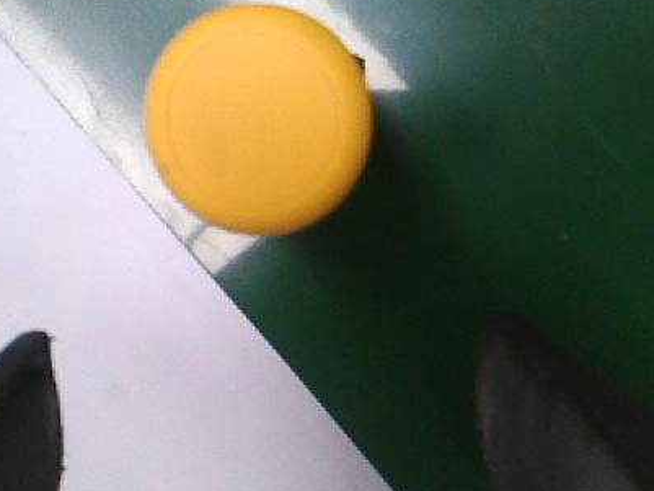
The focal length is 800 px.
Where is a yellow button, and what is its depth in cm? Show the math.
Position in the image: (258, 110)
Opposite edges: (258, 5), (258, 234)
Apparent size = 234 − 5 = 229 px
True size ≈ 3.4 cm
Depth = focal length × true size / apparent size = 800 × 3.4 / 229 = 11.9 cm
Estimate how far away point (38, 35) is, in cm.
21.6
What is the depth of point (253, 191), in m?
0.12
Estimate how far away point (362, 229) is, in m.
0.21
